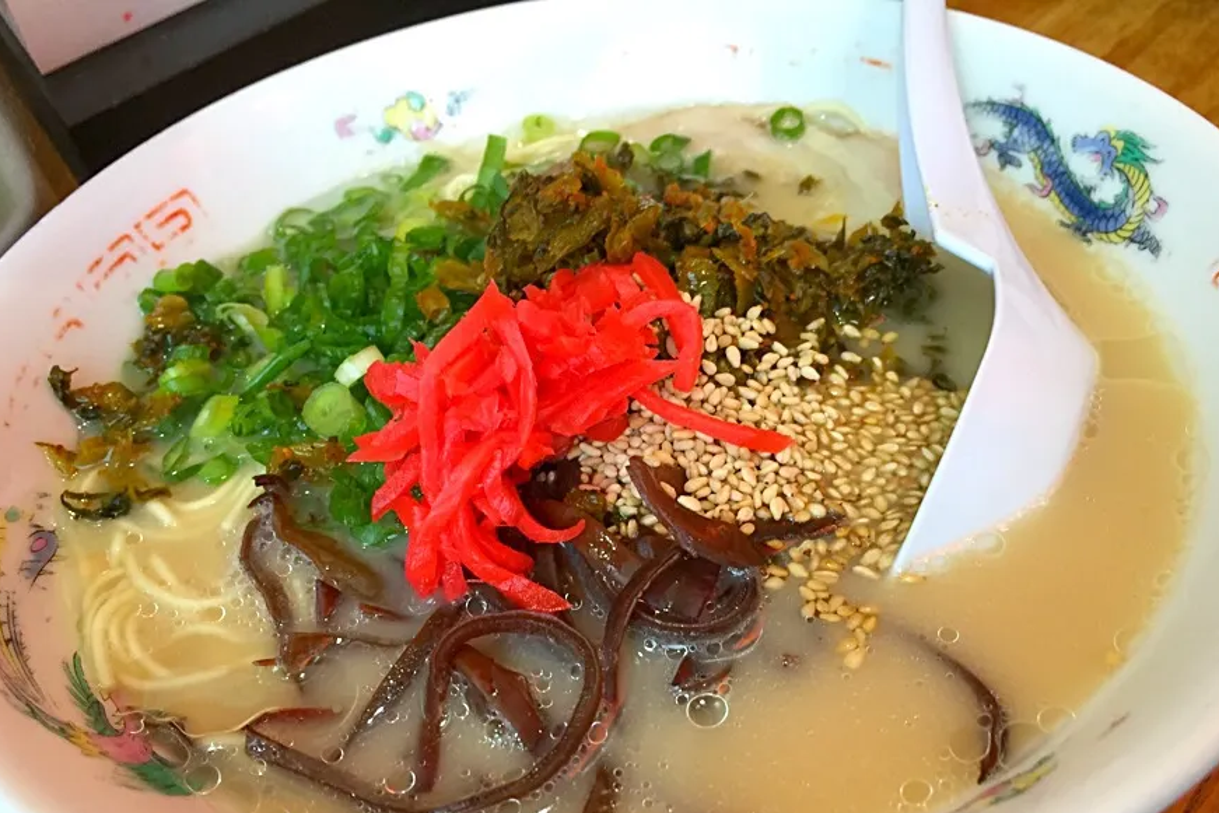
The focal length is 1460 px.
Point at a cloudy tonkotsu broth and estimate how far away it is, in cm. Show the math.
Position in the image: (826, 602)
Edge pixels: (129, 703), (1195, 451)
Apparent span = sqrt((1195 - 129)**2 + (703 - 451)**2) = 1095 px
True span ~ 16.5 cm
Depth = focal length * true span / apparent span = 1460 * 16.5 / 1095 = 22.0 cm
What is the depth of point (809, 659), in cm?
21.6
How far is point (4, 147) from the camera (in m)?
0.264
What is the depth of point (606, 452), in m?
0.230
